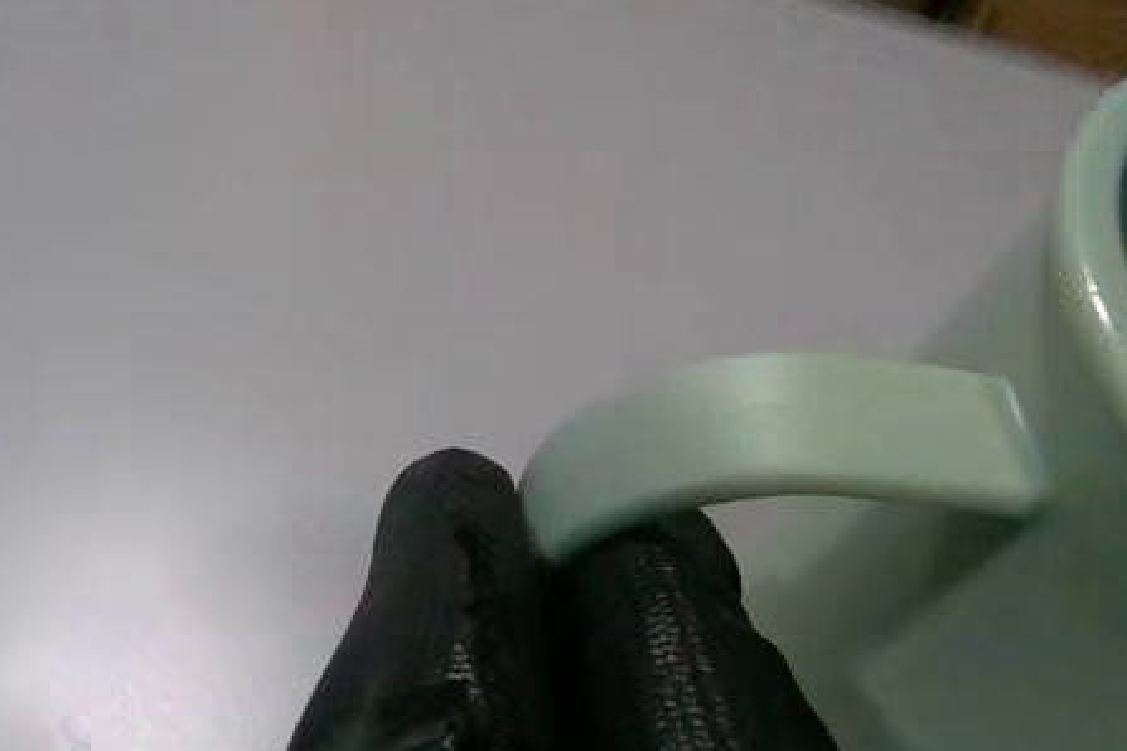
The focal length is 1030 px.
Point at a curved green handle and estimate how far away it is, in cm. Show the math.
Pixel: (782, 449)
Edges: (526, 469), (1025, 423)
Span in pixels = sqrt((1025 - 526)**2 + (469 - 423)**2) = 501 px
True span ~ 3.8 cm
Distance from the camera = focal length * true span / span in pixels = 1030 * 3.8 / 501 = 7.8 cm
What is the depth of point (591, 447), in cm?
8.1
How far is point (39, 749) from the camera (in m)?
0.14
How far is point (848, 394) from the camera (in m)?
0.08
